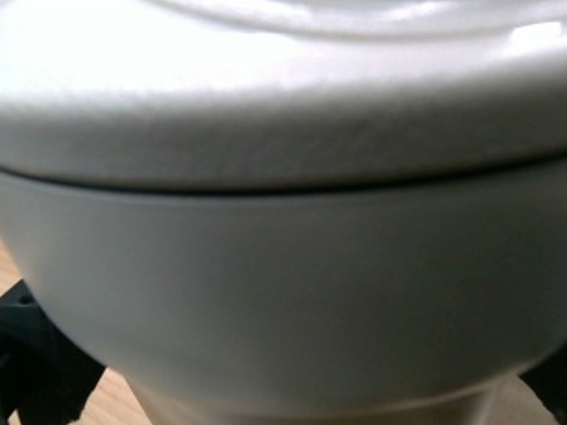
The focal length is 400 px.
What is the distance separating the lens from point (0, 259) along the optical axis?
10.31 inches

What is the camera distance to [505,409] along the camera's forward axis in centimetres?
15.0

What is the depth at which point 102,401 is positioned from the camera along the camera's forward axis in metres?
0.170

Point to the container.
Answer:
(309, 270)

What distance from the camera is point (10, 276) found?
0.807ft
